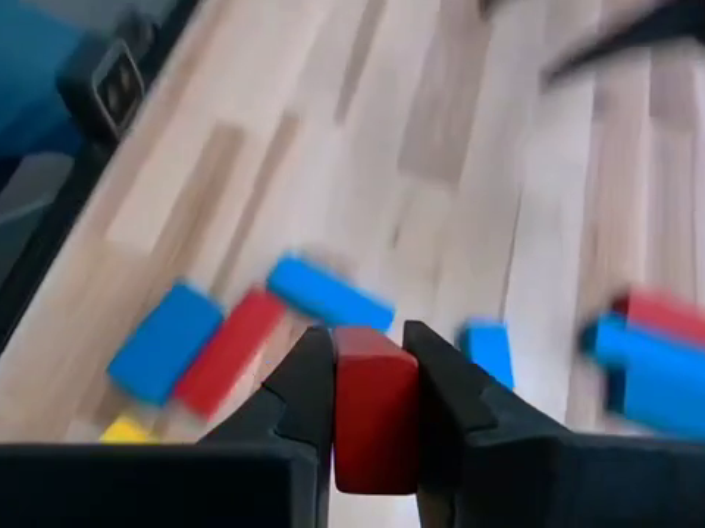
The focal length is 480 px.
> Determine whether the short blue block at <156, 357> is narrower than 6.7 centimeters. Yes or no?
Yes.
